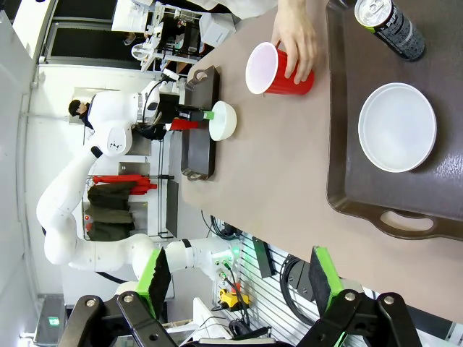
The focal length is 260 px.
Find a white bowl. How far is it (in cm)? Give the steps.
Location: (222, 126)
Edges: (223, 102), (223, 139)
Span in the image = 139 - 102 = 37 px
Real span ~ 10.3 cm
Distance = focal length * real span / span in the image = 260 * 10.3 / 37 = 72.4 cm
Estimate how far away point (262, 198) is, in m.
0.624
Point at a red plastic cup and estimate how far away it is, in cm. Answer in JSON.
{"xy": [265, 66], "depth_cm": 44.8}
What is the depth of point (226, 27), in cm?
249.1
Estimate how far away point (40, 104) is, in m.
3.272
